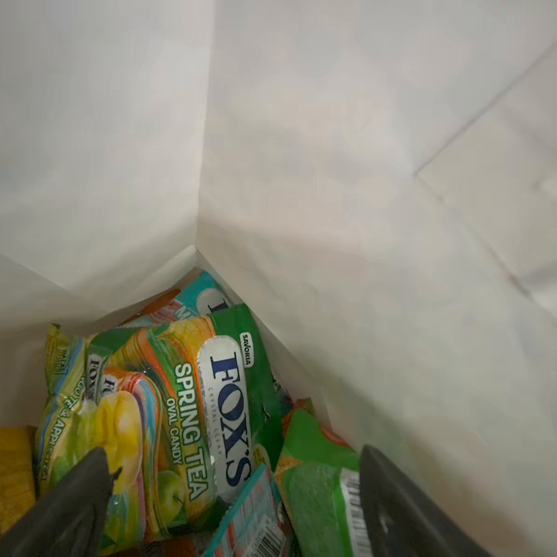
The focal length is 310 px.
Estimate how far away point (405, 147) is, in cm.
7.5
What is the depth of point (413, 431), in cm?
14.5
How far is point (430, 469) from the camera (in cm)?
14.5
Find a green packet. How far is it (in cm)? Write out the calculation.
Position in the image: (166, 395)
Opposite edges: (35, 447), (281, 415)
Size in pixels = √((281 - 35)² + (447 - 415)²) = 248 px
True size ≈ 15.7 cm
Distance = focal length · true size / size in pixels = 310 · 15.7 / 248 = 19.6 cm
